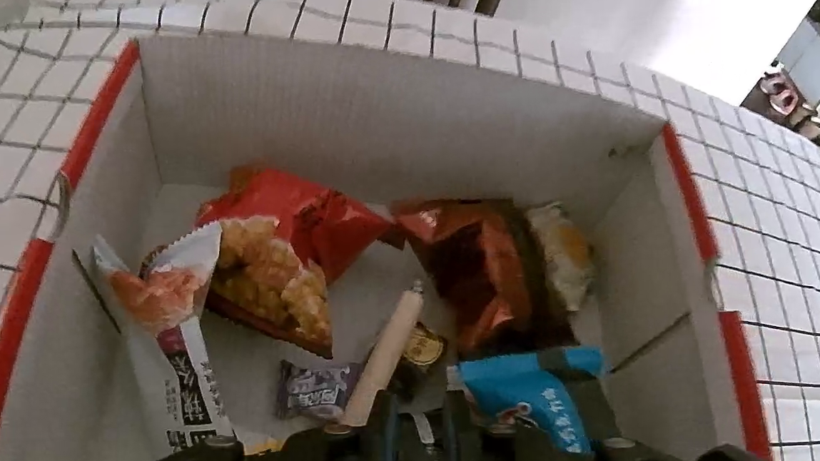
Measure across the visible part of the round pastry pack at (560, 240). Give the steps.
True span ≈ 6.3 cm
Endpoints: (549, 204), (581, 309)
Apparent span = sqrt((581 - 549)^2 + (309 - 204)^2) = 110 px
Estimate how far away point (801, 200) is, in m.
0.43
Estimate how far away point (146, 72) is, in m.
0.21
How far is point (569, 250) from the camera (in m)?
0.28
